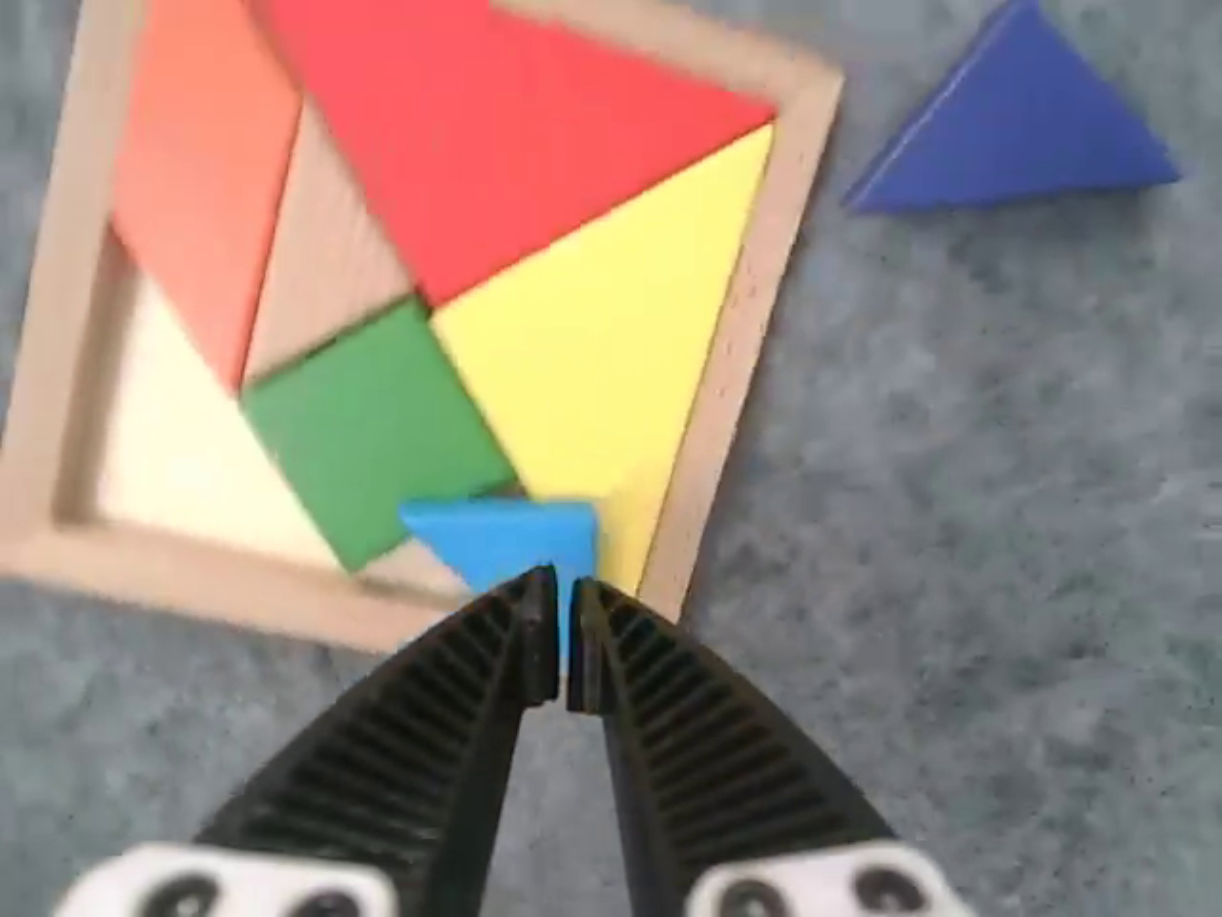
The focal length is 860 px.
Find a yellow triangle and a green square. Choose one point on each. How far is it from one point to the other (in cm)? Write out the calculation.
Yellow triangle: pixel (579, 348), depth ~ 15.1 cm
Green square: pixel (371, 425), depth ~ 14.8 cm
Gap across the image ~ 3.8 cm
Depth gap = 15.1 - 14.8 = 0.3 cm
Straight-line distance = sqrt(gap across the image**2 + depth gap**2) = sqrt(3.8**2 + 0.3**2) = 3.8 cm
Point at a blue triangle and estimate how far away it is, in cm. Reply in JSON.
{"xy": [1024, 123], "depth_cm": 15.2}
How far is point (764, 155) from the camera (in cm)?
14.9
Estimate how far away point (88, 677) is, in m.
0.16
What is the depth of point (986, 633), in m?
0.18
